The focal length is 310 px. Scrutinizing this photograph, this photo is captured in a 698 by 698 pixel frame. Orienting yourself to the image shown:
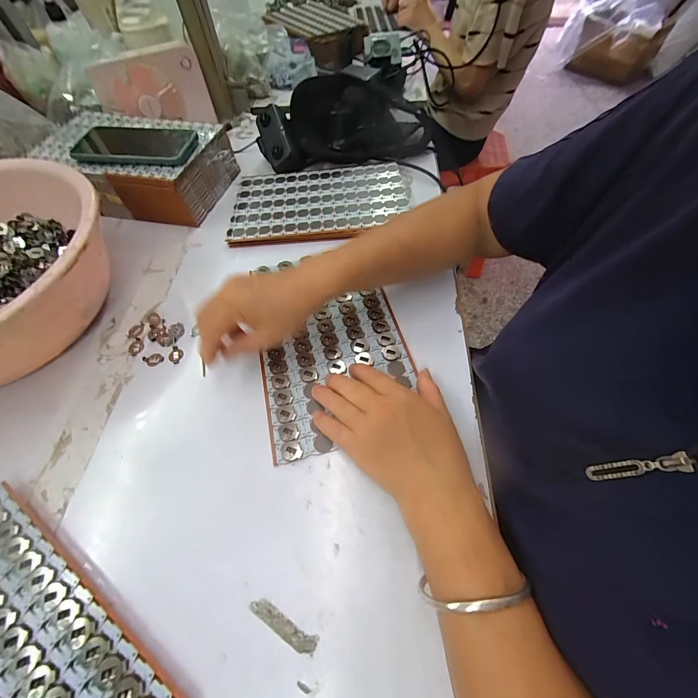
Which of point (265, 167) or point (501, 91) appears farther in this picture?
point (501, 91)

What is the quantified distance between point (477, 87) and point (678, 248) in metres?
0.936

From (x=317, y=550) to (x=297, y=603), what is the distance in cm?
3.6

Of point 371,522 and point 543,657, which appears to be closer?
point 543,657

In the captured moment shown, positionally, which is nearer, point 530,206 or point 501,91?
point 530,206

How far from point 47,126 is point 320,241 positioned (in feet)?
1.647

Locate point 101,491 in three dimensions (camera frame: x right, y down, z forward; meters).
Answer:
(-0.224, 0.129, 0.276)

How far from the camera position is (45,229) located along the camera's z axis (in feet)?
1.381

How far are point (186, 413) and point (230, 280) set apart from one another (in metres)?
0.147

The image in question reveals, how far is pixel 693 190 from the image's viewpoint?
0.519 ft

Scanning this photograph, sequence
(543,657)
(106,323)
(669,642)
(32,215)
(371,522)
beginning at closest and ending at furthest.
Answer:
(669,642)
(543,657)
(371,522)
(106,323)
(32,215)

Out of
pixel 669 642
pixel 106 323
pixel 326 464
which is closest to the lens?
pixel 669 642

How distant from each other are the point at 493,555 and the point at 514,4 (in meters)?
1.078

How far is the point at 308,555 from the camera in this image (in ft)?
0.808

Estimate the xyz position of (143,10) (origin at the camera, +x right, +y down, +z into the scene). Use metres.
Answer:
(-0.378, -0.624, 0.562)

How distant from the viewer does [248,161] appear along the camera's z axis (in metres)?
0.576

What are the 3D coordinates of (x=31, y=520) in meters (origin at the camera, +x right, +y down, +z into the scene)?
(-0.270, 0.146, 0.260)

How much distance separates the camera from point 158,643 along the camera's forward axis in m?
0.218

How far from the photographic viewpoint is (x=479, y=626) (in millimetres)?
175

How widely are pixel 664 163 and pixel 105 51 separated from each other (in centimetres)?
78.7

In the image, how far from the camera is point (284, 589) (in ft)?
0.773

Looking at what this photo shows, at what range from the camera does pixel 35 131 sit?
0.481m

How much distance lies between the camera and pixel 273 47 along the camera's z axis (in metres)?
0.685
